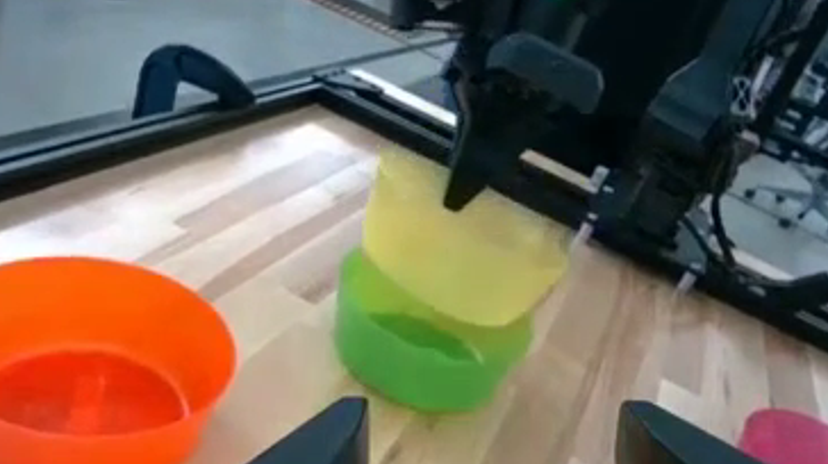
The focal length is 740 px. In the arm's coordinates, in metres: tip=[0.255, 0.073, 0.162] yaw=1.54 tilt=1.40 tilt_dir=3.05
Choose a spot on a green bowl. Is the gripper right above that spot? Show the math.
Green bowl: at (431, 360)
Going straight down, the gripper lands: below the image
Error right in the image ≈ 0.034 m
Error up in the image ≈ 0.236 m
Image right, in the arm's axes = (cos(yaw), sin(yaw)) = (cos(1.54), sin(1.54)) = (0.031, 1.000)
Image up, in the arm's axes = (-sin(yaw), cos(yaw)) = (-1.000, 0.031)
Move = error right * image right + error up * image up = 0.034 * (0.031, 1.000) + 0.236 * (-1.000, 0.031) = (-0.235, 0.041) m
Goal = tip + move = (0.255, 0.073) + (-0.235, 0.041) = (0.020, 0.114) m
Length of the move = sqrt((-0.235)^2 + 0.041^2) = 0.239 m
Lined up (within 0.02 m)? 0.239 >= 0.02, so no
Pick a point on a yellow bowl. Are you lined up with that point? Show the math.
Yellow bowl: at (472, 258)
Going straight down, the gripper lands: below the image
Error right in the image ≈ 0.037 m
Error up in the image ≈ 0.255 m
Image right, in the arm's axes = (cos(yaw), sin(yaw)) = (cos(1.54), sin(1.54)) = (0.031, 1.000)
Image up, in the arm's axes = (-sin(yaw), cos(yaw)) = (-1.000, 0.031)
Move = error right * image right + error up * image up = 0.037 * (0.031, 1.000) + 0.255 * (-1.000, 0.031) = (-0.254, 0.045) m
Goal = tip + move = (0.255, 0.073) + (-0.254, 0.045) = (0.001, 0.118) m
Length of the move = sqrt((-0.254)^2 + 0.045^2) = 0.258 m
Lined up (within 0.02 m)? 0.258 >= 0.02, so no
